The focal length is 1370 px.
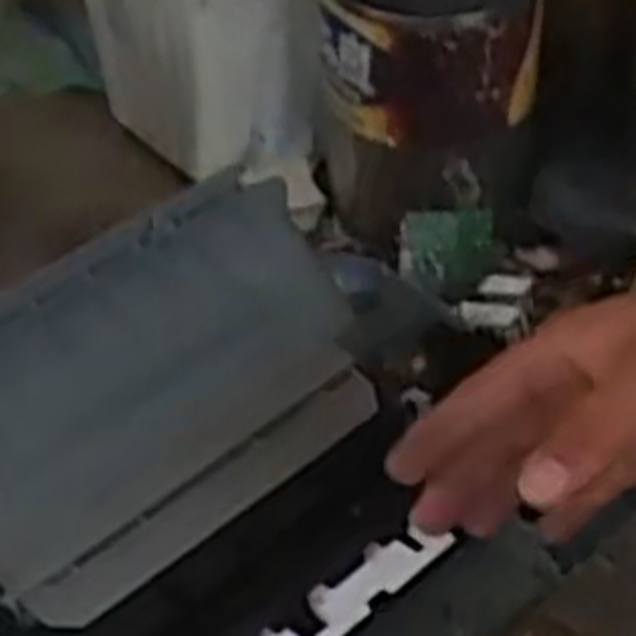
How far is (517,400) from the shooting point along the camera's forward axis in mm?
480

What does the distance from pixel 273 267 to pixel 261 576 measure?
192 mm

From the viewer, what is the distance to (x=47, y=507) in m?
0.658

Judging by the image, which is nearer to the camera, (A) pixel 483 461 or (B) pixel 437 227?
(A) pixel 483 461

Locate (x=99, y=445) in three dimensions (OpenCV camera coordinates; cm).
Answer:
(-10.8, 6.3, 68.5)

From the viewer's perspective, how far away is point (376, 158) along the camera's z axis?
5.056ft

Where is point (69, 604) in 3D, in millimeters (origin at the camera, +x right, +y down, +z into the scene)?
(-114, 132, 632)

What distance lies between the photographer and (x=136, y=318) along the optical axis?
2.400ft

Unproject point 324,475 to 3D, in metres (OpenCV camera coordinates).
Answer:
(0.003, 0.081, 0.704)

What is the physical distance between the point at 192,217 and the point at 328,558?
20.5 cm

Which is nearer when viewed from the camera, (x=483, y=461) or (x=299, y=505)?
(x=483, y=461)

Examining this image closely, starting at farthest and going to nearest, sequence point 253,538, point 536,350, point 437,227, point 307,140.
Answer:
point 307,140 > point 437,227 > point 253,538 > point 536,350

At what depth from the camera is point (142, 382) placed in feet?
2.334

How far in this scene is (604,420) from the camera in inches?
16.29

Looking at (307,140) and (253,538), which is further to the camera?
(307,140)

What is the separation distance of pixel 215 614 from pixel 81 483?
3.71 inches

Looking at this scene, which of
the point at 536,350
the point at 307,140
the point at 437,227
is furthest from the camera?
the point at 307,140

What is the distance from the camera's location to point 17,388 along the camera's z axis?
680 mm

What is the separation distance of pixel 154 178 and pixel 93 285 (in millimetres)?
1209

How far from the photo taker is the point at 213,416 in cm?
71.5

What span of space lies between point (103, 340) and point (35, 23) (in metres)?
1.639

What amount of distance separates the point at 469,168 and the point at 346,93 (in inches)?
6.65

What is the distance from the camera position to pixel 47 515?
2.154ft
